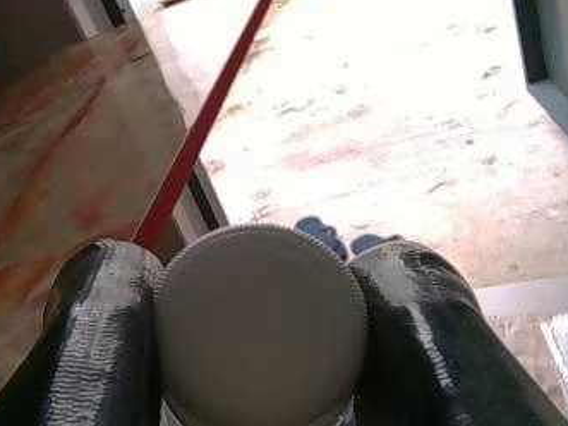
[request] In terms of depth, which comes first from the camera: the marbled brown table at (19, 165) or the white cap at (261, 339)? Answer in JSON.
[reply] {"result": "white cap"}
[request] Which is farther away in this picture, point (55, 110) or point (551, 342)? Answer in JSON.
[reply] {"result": "point (551, 342)"}
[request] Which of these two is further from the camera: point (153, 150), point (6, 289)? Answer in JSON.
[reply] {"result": "point (153, 150)"}
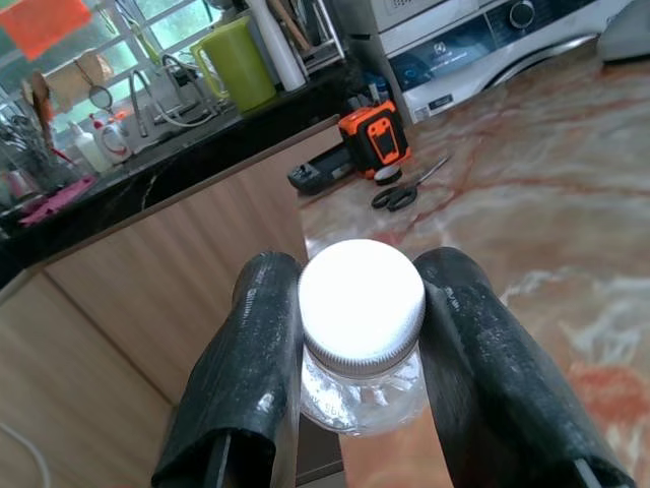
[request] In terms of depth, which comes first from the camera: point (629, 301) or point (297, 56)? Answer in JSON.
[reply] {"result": "point (629, 301)"}
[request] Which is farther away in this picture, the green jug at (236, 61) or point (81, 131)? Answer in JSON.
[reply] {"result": "point (81, 131)"}
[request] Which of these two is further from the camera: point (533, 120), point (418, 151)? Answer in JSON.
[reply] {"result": "point (418, 151)"}
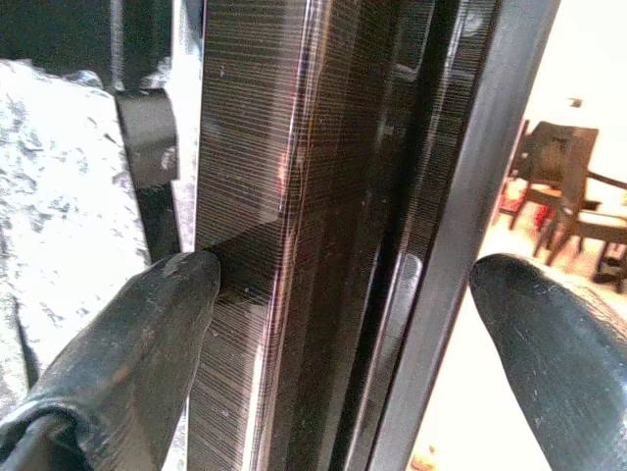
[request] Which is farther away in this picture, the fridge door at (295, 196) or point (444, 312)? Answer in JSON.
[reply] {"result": "point (444, 312)"}
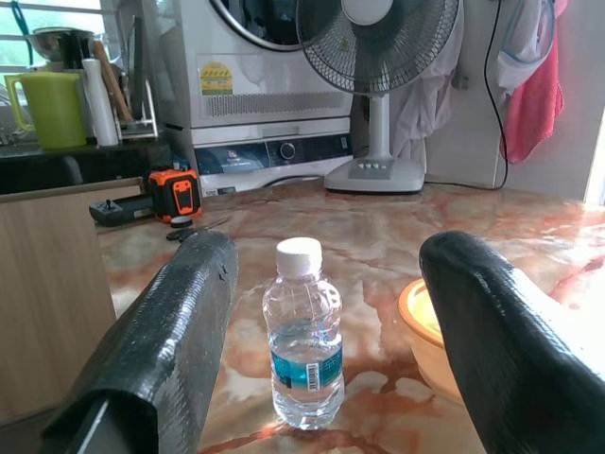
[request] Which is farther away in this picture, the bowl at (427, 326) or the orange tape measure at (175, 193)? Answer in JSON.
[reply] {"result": "orange tape measure"}
